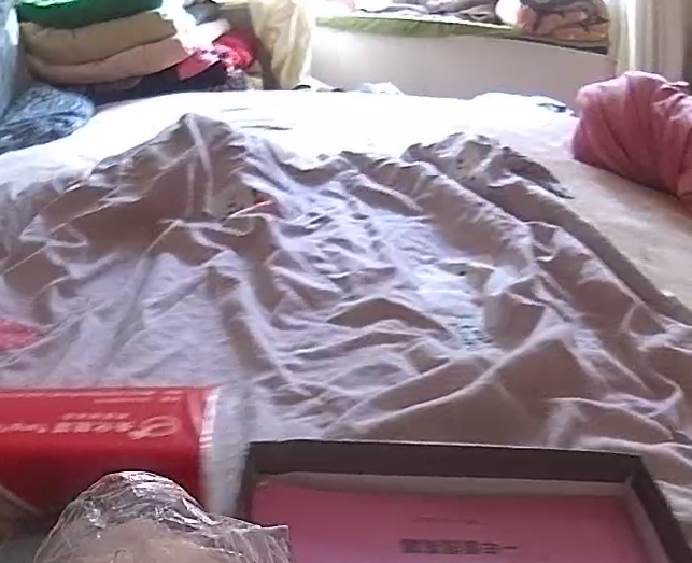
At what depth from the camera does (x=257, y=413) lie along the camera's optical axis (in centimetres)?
41.3

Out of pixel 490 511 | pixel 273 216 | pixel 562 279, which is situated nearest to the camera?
pixel 490 511

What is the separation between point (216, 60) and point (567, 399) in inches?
70.14

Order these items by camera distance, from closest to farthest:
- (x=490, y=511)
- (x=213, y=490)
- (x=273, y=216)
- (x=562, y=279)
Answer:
(x=213, y=490) → (x=490, y=511) → (x=562, y=279) → (x=273, y=216)

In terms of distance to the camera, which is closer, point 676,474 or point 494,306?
point 676,474

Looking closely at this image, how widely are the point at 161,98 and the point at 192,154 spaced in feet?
3.708

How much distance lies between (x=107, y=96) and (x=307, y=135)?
85.9 centimetres

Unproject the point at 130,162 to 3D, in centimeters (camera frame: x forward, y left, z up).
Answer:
(74.9, 24.3, 14.7)

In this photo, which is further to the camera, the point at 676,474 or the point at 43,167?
the point at 43,167

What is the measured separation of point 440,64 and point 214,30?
1.131 m

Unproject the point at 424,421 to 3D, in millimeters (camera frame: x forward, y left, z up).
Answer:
(383, -47, -79)

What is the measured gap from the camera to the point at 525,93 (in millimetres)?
2991

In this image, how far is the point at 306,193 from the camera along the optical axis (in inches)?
33.07

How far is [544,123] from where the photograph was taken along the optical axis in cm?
161.0

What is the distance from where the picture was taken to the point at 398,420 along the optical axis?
1.249ft

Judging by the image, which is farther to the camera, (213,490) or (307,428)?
(307,428)

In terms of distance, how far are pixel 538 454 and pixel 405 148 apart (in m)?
0.754

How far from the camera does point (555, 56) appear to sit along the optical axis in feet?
9.648

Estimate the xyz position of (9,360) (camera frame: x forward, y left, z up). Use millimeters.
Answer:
(467, 260, -55)

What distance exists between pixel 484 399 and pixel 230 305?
0.236 metres

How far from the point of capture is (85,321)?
51.6cm

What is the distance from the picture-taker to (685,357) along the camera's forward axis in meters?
0.484

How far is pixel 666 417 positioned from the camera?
1.428ft
